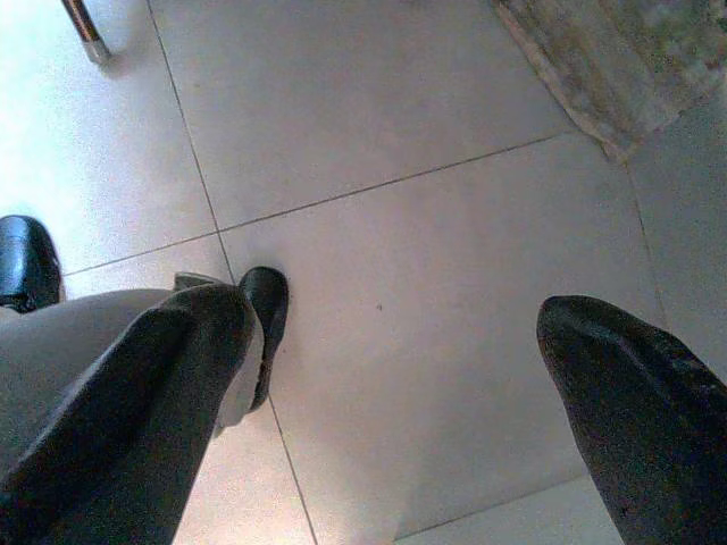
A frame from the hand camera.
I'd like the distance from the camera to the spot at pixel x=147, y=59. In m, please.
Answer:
0.597 metres.
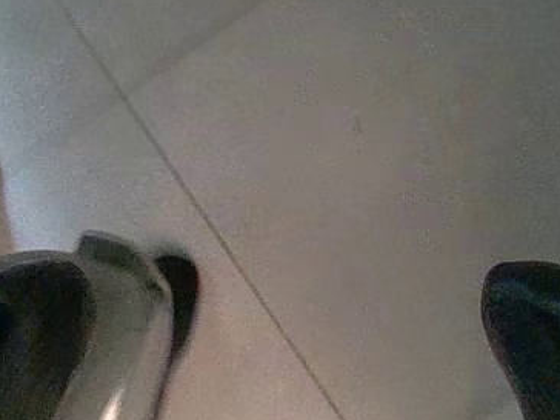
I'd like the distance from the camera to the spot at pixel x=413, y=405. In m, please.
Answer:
0.636 metres.
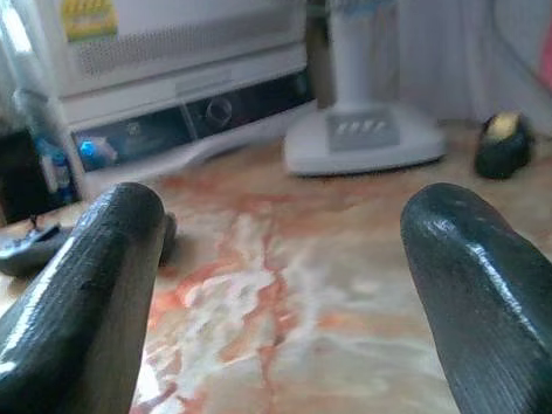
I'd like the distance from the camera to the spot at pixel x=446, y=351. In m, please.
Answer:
0.089 metres.
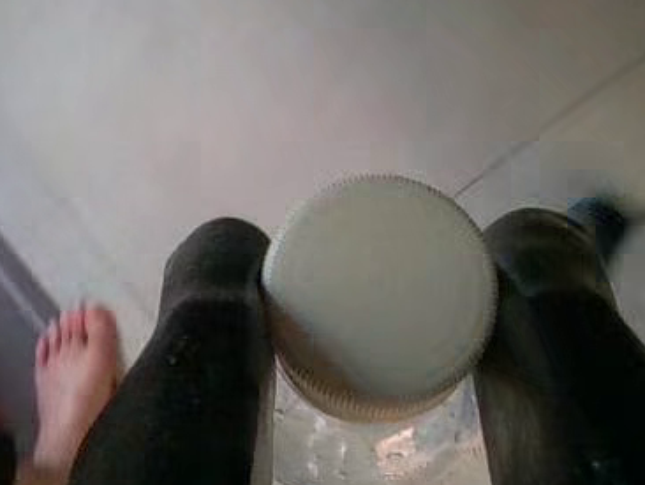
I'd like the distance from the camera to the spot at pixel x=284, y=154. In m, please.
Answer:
0.677 metres.
